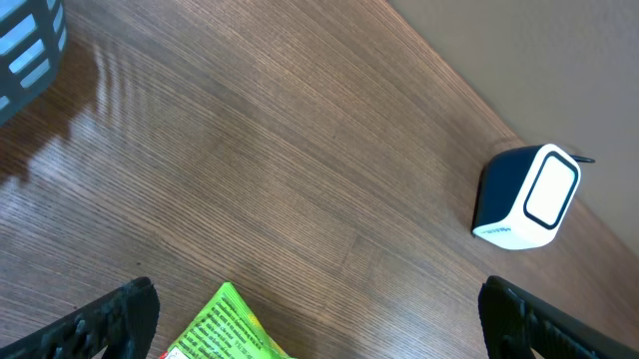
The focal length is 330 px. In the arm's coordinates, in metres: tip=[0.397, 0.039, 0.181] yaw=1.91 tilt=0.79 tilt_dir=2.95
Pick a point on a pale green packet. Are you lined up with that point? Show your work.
Pale green packet: at (225, 334)
Going straight down, the gripper lands at: (209, 263)
Error right in the picture ≈ 0.010 m
Error up in the picture ≈ -0.048 m
Picture right, in the arm's axes = (cos(yaw), sin(yaw)) = (cos(1.91), sin(1.91)) = (-0.333, 0.943)
Picture up, in the arm's axes = (-sin(yaw), cos(yaw)) = (-0.943, -0.333)
Move = error right * picture right + error up * picture up = 0.010 * (-0.333, 0.943) + (-0.048) * (-0.943, -0.333) = (0.042, 0.025) m
New position = tip + move = (0.397, 0.039) + (0.042, 0.025) = (0.439, 0.064) m
Length of the move = sqrt(0.042^2 + 0.025^2) = 0.049 m
Lined up (within 0.02 m)? 0.049 >= 0.02, so no
